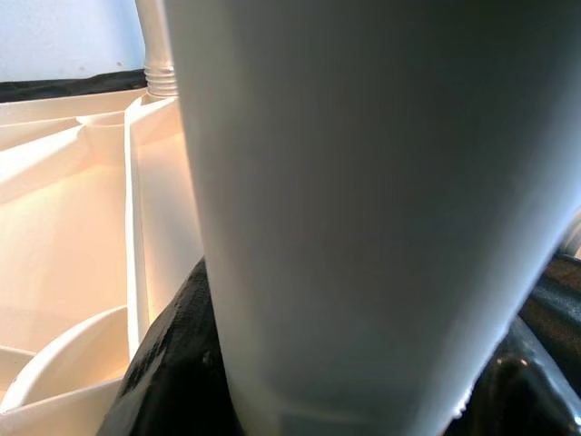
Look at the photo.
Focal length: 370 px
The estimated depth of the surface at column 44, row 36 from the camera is 43.4 centimeters.
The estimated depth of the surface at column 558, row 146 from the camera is 4.5 centimeters.
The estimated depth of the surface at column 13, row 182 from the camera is 23.5 centimeters.
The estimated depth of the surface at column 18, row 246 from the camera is 18.2 centimeters.
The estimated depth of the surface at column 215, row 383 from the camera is 6.0 centimeters.
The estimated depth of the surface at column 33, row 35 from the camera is 43.0 centimeters.
